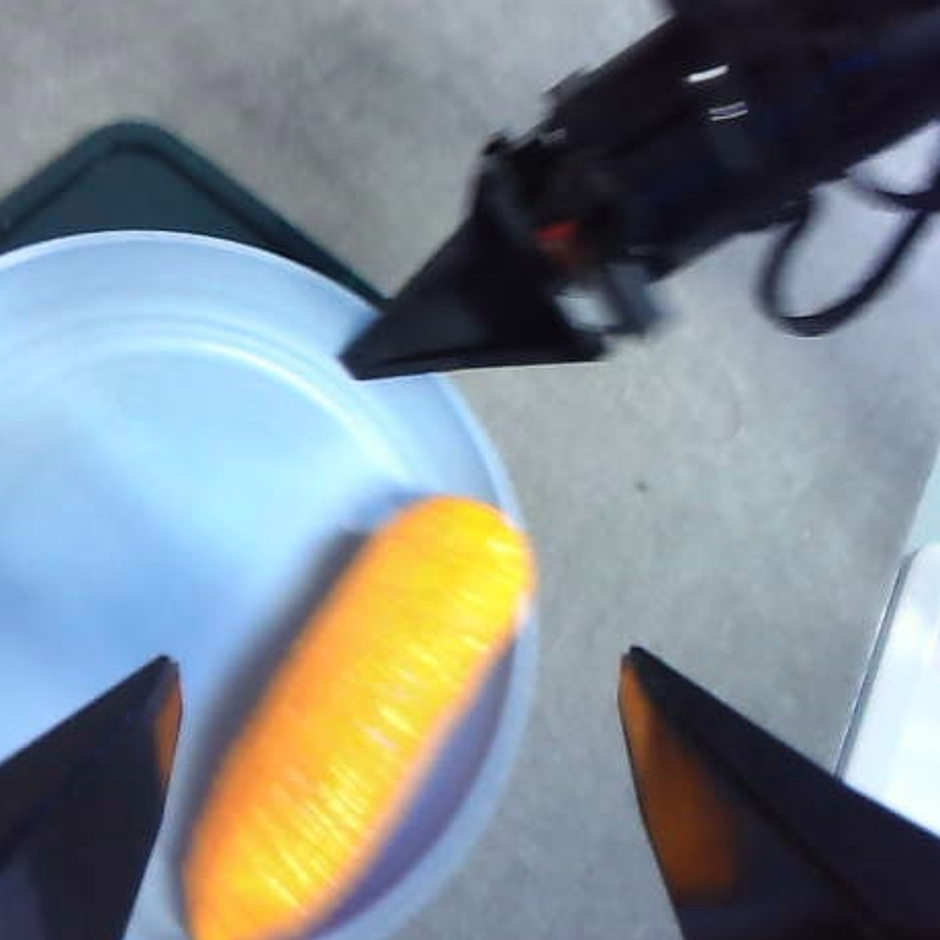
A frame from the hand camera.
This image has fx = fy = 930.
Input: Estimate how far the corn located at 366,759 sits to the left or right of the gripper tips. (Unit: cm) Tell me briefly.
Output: It comes to 1.1 cm to the left.
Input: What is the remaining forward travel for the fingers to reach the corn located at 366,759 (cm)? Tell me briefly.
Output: 11.0 cm from the fingertips.
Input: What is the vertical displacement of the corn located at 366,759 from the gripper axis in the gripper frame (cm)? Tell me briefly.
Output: It's 10.1 cm down.
